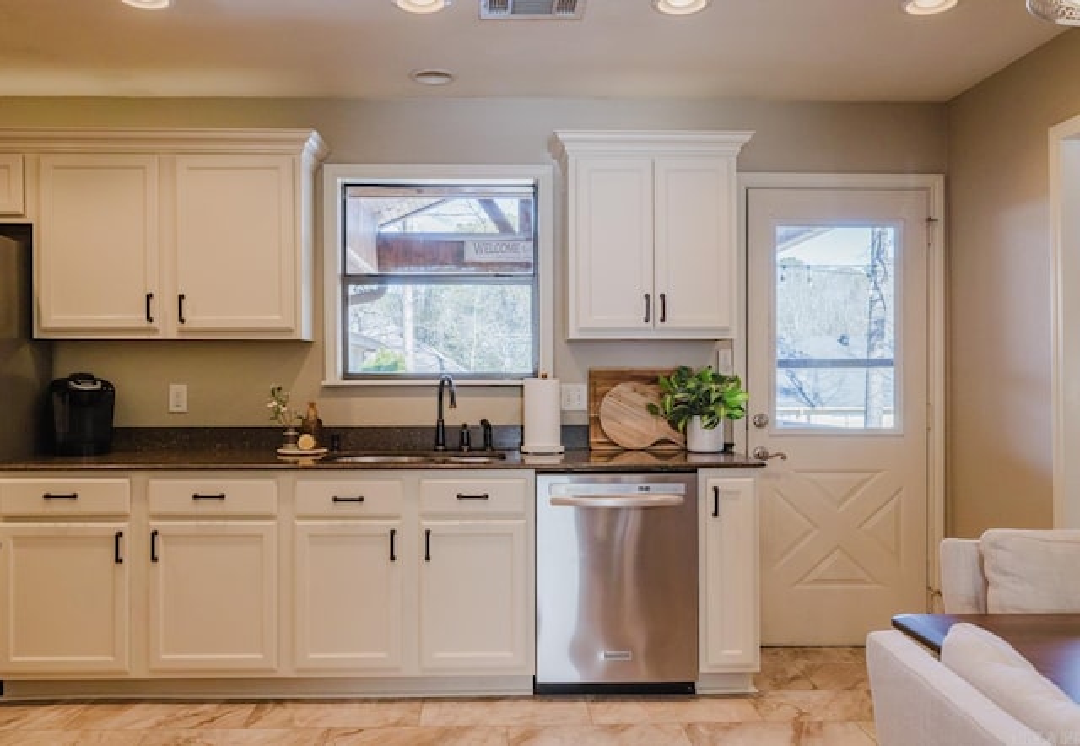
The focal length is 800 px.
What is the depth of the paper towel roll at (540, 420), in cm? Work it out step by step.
Opposite edges: (542, 376), (542, 454)
Actual span ≈ 31.8 cm
Span in the image = 454 - 376 = 78 px
Depth = focal length × actual span / span in the image = 800 × 31.8 / 78 = 326.2 cm
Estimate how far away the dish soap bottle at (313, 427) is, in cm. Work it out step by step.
Opposite edges: (314, 401), (310, 448)
Actual span ≈ 19.8 cm
Span in the image = √((314 - 310)² + (448 - 401)²) = 47 px
Depth = focal length × actual span / span in the image = 800 × 19.8 / 47 = 337.0 cm
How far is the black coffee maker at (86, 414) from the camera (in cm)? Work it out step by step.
Opposite edges: (82, 372), (82, 456)
Actual span ≈ 33.3 cm
Span in the image = 456 - 372 = 84 px
Depth = focal length × actual span / span in the image = 800 × 33.3 / 84 = 317.1 cm
